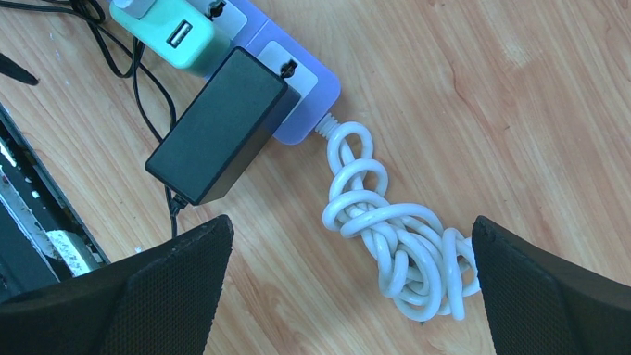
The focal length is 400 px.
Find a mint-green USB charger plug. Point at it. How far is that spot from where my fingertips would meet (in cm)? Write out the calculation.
Where the fingertips would meet: at (351, 224), depth ≈ 14.9 cm
Mint-green USB charger plug: at (175, 30), depth ≈ 16.9 cm
Forward = object depth - fingertip depth = 16.9 - 14.9 = 2.0 cm
Right of the fingertips ≈ -7.6 cm
Down from the fingertips ≈ -8.0 cm
Straight-line distance = sqrt(forward^2 + right^2 + down^2) = sqrt(2.0^2 + (-7.6)^2 + (-8.0)^2) = 11.2 cm
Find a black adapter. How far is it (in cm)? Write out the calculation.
Pixel: (244, 104)
Opposite edges: (175, 192), (269, 70)
Apparent size = sqrt((269 - 175)^2 + (192 - 70)^2) = 154 px
Real size ≈ 6.9 cm
Distance from the camera = focal length * real size / apparent size = 400 * 6.9 / 154 = 17.9 cm
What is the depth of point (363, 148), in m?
0.250
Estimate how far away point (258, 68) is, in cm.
17.6
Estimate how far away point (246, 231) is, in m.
0.257
